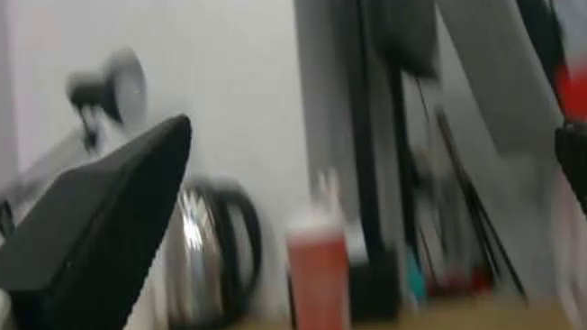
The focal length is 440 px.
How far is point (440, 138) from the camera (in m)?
2.718
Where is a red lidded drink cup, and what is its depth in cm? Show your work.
Location: (320, 318)
Edge pixels: (292, 298), (348, 293)
Size in pixels = sqrt((348 - 292)^2 + (298 - 293)^2) = 56 px
Physical size: about 6.9 cm
Distance = focal length * physical size / size in pixels = 440 * 6.9 / 56 = 54.2 cm
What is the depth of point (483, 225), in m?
2.795
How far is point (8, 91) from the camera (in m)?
1.139
